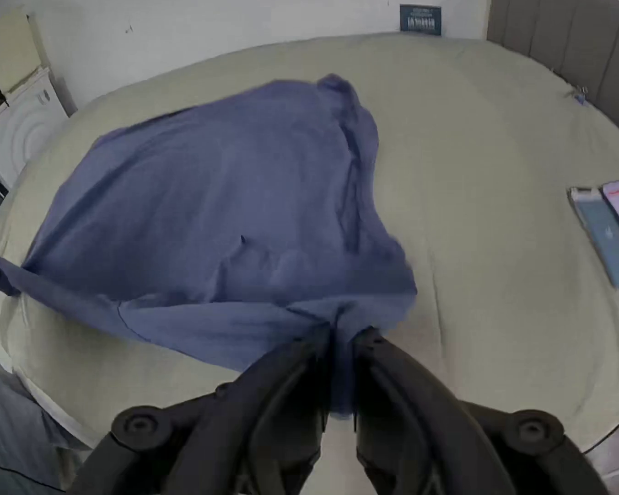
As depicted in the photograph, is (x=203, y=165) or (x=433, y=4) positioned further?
(x=433, y=4)

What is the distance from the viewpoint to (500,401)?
0.451 feet

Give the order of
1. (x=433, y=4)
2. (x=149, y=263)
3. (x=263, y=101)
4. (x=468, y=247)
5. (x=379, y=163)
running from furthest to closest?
(x=433, y=4)
(x=263, y=101)
(x=379, y=163)
(x=149, y=263)
(x=468, y=247)

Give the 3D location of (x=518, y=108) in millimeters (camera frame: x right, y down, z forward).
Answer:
(363, -236, 308)

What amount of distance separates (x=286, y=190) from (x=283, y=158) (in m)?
0.048

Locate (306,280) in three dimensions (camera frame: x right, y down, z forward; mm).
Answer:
(-2, 26, 205)

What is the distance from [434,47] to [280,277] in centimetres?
77.4

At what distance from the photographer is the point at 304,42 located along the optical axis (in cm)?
71.6

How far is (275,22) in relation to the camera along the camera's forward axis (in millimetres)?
749

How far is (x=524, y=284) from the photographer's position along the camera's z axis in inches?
7.12

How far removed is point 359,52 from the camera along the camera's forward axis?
0.552m

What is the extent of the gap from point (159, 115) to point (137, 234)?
1.324 feet

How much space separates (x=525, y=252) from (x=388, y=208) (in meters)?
0.149

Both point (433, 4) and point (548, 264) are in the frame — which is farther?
point (433, 4)

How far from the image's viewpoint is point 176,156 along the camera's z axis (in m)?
0.319

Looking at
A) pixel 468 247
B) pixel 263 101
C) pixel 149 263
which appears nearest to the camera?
pixel 468 247

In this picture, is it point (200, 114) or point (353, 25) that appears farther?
point (353, 25)

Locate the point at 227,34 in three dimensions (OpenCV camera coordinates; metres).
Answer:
(-0.370, -0.839, 0.786)

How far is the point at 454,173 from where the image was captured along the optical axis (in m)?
0.262

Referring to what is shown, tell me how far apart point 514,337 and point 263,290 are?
211 millimetres

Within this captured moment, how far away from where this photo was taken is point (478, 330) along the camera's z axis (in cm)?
17.5

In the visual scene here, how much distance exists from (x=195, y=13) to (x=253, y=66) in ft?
1.766

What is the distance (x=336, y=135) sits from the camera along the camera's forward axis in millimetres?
281
